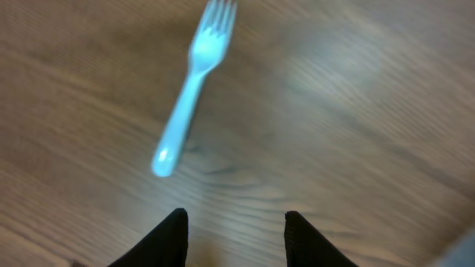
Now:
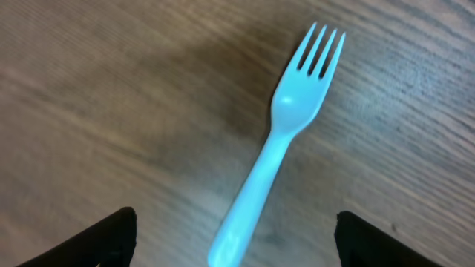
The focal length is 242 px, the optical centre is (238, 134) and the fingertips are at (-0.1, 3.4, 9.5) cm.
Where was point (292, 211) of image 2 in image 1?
[209, 129]
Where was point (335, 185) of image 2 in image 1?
[235, 109]
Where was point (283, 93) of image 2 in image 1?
[197, 44]
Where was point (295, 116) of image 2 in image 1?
[206, 60]
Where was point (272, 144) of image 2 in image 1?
[191, 80]
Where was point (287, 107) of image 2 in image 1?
[200, 54]
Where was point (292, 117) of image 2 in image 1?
[204, 61]
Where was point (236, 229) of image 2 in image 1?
[170, 141]
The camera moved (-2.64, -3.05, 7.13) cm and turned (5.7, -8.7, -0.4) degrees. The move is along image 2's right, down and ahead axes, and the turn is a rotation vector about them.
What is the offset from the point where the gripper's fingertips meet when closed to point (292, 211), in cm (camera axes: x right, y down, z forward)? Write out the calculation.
Match in image 1: (209, 129)
Lens distortion: small
With the camera's turn undone = (209, 129) rotated by (-5.7, 8.7, 0.4) degrees = (246, 153)
Shift in y = 153 − 211 = -58 px
Pixels from centre = 153 − 134 = 19 px
Depth = (focal length × move down − pixels from centre × move ahead) ÷ shift = (242 × (-3.05) − 19 × 7.13) ÷ (-58) = (-738.1 − 135.47) ÷ (-58) = -873.57 ÷ (-58) = 15.1 cm
Right of the camera = (x − centre x) × depth ÷ focal length = (292 − 238) × 15.1 ÷ 242 = 3.4 cm
Down from the camera = (y − centre y) × depth ÷ focal length = (211 − 134) × 15.1 ÷ 242 = 4.8 cm
Offset = (right, down, depth) − fingertips = (3.4, 4.8, 15.1) − (-0.1, 3.4, 9.5) = (3.5, 1.4, 5.6) cm
Would the fingertips close on that exact spot? no
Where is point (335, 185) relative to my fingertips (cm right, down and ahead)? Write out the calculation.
Match in image 1: (235, 109)
Lens distortion: small
With the camera's turn undone = (235, 109) rotated by (-5.7, 8.7, 0.4) degrees = (272, 133)
Shift in x = 272 − 335 = -63 px
Pixels from centre = 272 − 238 = 34 px
Depth = (focal length × move right − pixels from centre × move ahead) ÷ shift = (242 × (-2.64) − 34 × 7.13) ÷ (-63) = (-638.88 − 242.42) ÷ (-63) = -881.3 ÷ (-63) = 14.0 cm
Right of the camera = (x − centre x) × depth ÷ focal length = (335 − 238) × 14.0 ÷ 242 = 5.6 cm
Down from the camera = (y − centre y) × depth ÷ focal length = (185 − 134) × 14.0 ÷ 242 = 3.0 cm
Offset = (right, down, depth) − fingertips = (5.6, 3.0, 14.0) − (-0.1, 3.4, 9.5) = (5.7, -0.4, 4.5) cm
Would the fingertips close on that exact spot? no
